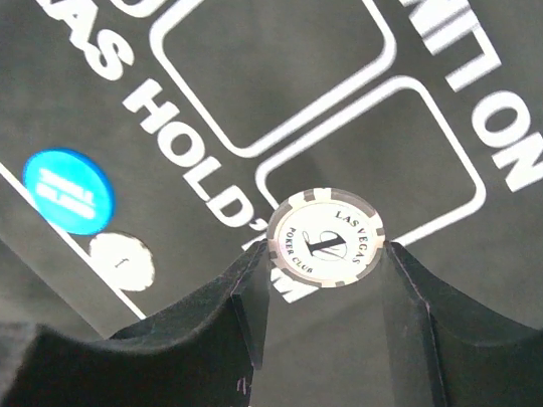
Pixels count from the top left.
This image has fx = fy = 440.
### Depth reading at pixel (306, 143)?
The camera's distance to pixel (306, 143) comes out to 20.5 cm.

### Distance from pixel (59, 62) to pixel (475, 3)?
The distance separating pixel (475, 3) and pixel (59, 62) is roughly 19.3 cm.

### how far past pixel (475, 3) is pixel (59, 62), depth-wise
The extra depth of pixel (59, 62) over pixel (475, 3) is 6.8 cm.

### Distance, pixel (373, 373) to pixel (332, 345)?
From pixel (373, 373) to pixel (332, 345) it is 3.1 cm.

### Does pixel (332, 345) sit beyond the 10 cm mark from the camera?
Yes.

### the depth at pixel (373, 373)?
Measured from the camera, pixel (373, 373) is 25.8 cm away.

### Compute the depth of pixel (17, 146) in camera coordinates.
Pixel (17, 146) lies at roughly 25.7 cm from the camera.

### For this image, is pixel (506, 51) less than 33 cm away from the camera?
Yes.

